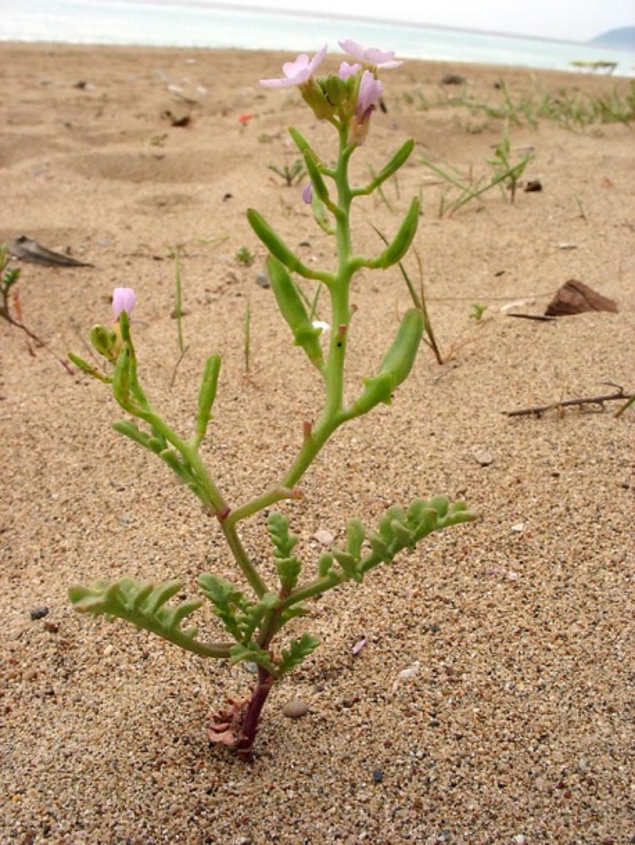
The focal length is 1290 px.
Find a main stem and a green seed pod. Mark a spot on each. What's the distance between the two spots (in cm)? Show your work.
Main stem: at (334, 351), depth ≈ 23.6 cm
Green seed pod: at (294, 312), depth ≈ 23.9 cm
Offset across the image ≈ 1.0 cm
Depth offset = 23.9 - 23.6 = 0.3 cm
Straight-line distance = sqrt(offset across the image^2 + depth offset^2) = sqrt(1.0^2 + 0.3^2) = 1.0 cm
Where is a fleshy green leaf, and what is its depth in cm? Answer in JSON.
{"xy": [146, 610], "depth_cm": 22.6}
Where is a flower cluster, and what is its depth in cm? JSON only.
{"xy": [340, 86], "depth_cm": 23.3}
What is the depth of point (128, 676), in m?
0.28
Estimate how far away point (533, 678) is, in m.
0.28
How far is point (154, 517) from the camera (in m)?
0.34
